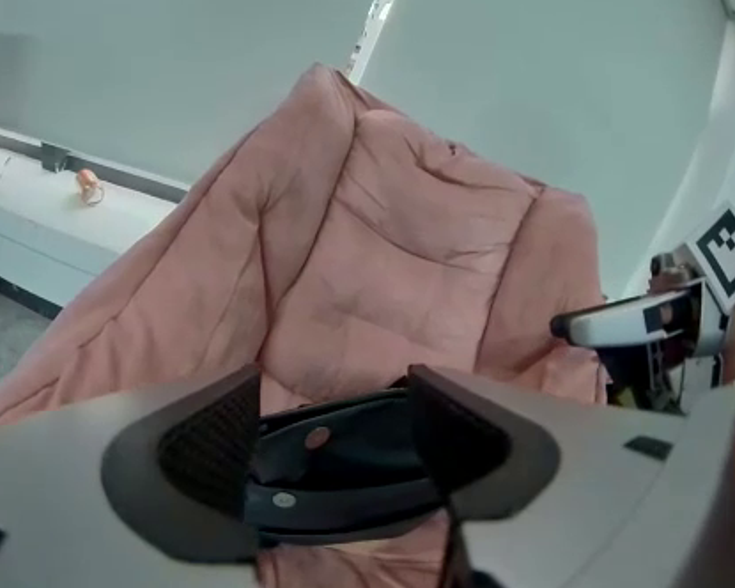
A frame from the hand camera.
[request] Estimate depth: pixel (521,273). (in centimeters) No need to be exact.
[reply] 47 centimeters
[request] Estimate depth: pixel (101,245). (in centimeters) No need to be exact.
[reply] 43 centimeters
[request] Estimate depth: pixel (206,349). (in centimeters) No need to be exact.
[reply] 24 centimeters
